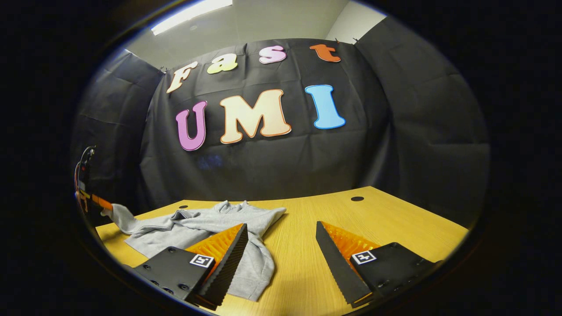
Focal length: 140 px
Answer this for the image: the point at 385,216 closer to the camera than the point at 335,129? Return JSON. Answer: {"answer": true}
The point at 315,208 nearer to the lens than the point at 294,82? Return JSON. Answer: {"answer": true}
What's the distance to the point at 230,217 from the camera position? Measure in millimeters. No need to be exact. Return JSON. Answer: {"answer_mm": 437}
I'm trying to tell which is farther from the camera, the point at 386,208 or the point at 325,133. Return JSON. Answer: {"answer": "point at 325,133"}
how far between the point at 294,82 and the point at 386,208
Measure in millimeters. No need to be exact. Return JSON. Answer: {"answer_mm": 821}
Please determine how far apart the point at 230,217 and the point at 385,216 are. Measure in millimeters. No need to be exact. Return JSON. Answer: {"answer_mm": 512}
